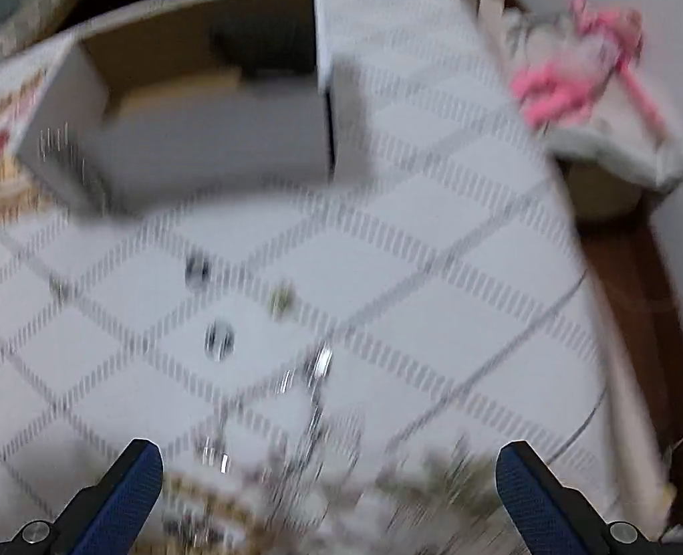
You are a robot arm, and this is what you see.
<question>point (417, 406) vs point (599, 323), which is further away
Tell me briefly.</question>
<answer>Point (599, 323) sits farther back.</answer>
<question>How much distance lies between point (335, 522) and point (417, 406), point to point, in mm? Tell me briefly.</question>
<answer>That's roughly 66 millimeters.</answer>
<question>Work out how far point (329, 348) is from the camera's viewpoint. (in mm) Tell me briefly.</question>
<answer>That's 195 millimeters.</answer>
